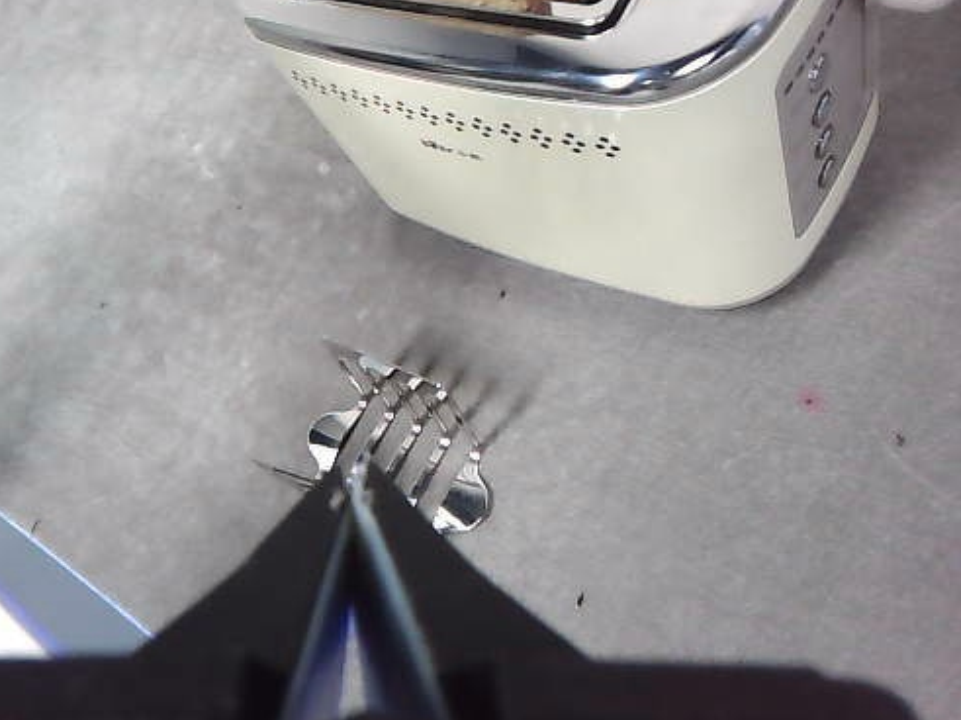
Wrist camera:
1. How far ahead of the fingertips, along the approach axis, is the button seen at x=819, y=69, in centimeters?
The button seen at x=819, y=69 is 22.0 cm ahead.
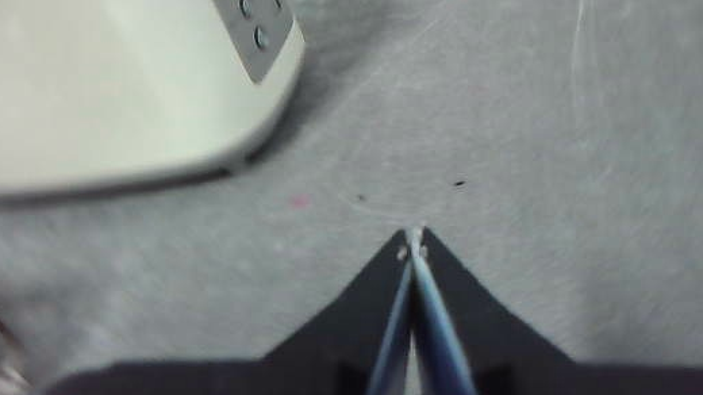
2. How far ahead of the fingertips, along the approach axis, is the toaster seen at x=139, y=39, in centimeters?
The toaster seen at x=139, y=39 is 19.2 cm ahead.
